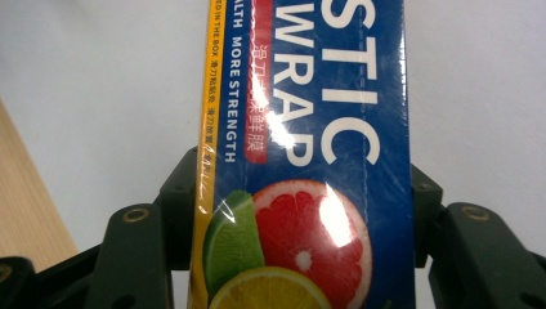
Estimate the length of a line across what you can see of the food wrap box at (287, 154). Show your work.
True size ≈ 5.4 cm
Edge pixels: (198, 154), (408, 154)
Size in pixels = 408 - 198 = 210 px
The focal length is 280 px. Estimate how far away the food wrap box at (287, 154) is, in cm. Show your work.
Distance = focal length * true size / size in pixels = 280 * 5.4 / 210 = 7.2 cm
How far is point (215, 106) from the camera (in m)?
0.07
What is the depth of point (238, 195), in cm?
7.0
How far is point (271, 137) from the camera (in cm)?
7.2
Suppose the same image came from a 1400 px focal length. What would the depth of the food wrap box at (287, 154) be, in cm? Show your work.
Distance = focal length * true size / size in pixels = 1400 * 5.4 / 210 = 36.0 cm
